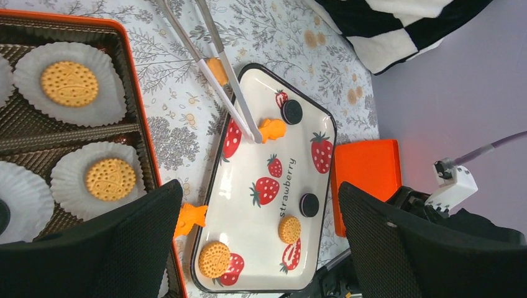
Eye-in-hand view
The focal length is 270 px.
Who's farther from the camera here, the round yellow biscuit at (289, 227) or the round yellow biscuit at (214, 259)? The round yellow biscuit at (289, 227).
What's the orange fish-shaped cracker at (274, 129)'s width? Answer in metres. 0.034 m.
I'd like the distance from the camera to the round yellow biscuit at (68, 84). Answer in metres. 0.271 m.
